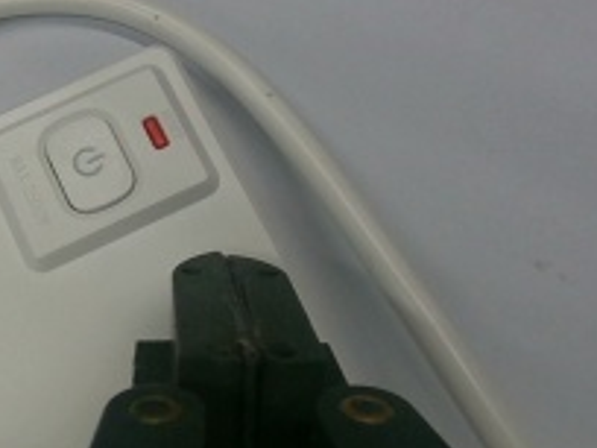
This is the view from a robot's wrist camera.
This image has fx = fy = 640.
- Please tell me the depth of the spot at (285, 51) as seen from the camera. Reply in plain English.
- Around 15.5 centimetres.
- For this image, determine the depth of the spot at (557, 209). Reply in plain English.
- It's roughly 15.5 centimetres from the lens.
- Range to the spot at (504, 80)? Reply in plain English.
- Looks like 16.2 centimetres.
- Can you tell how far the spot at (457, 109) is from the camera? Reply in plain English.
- I'd say 15.8 centimetres.
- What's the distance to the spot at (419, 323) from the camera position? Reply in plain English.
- It's about 12.1 centimetres away.
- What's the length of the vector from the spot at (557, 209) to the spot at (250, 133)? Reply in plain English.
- Estimated: 7.0 centimetres.
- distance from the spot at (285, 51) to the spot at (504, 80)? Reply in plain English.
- ~5.1 centimetres
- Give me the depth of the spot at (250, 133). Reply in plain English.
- The depth is 14.8 centimetres.
